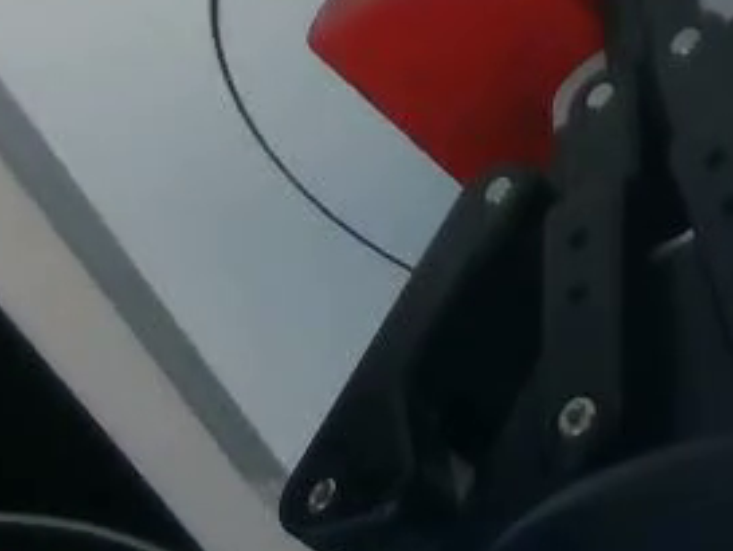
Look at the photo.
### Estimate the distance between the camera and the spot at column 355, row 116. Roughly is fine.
37 cm

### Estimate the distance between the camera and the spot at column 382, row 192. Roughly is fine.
39 cm

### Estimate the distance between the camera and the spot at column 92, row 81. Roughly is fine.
39 cm

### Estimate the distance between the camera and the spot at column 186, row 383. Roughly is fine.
49 cm

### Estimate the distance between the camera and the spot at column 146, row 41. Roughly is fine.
37 cm

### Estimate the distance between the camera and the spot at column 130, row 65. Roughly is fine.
38 cm

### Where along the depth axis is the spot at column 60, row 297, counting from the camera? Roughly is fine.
49 cm

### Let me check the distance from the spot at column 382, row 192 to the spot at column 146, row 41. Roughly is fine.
6 cm

